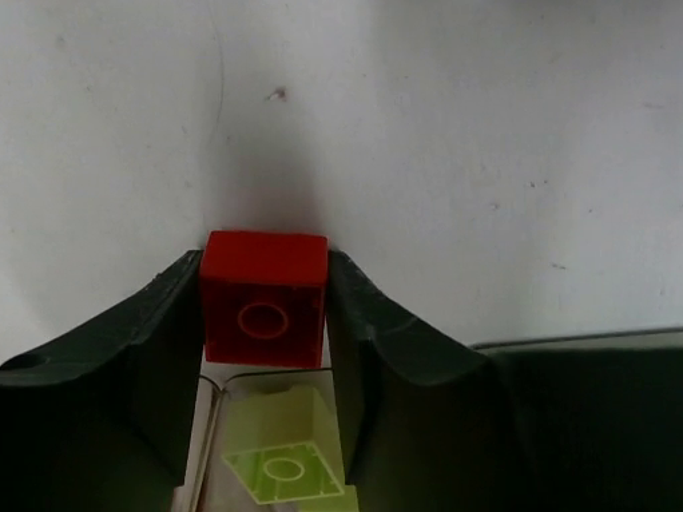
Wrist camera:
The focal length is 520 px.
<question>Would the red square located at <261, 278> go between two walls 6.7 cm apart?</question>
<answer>yes</answer>
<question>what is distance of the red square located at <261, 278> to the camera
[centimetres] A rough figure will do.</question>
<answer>12 cm</answer>
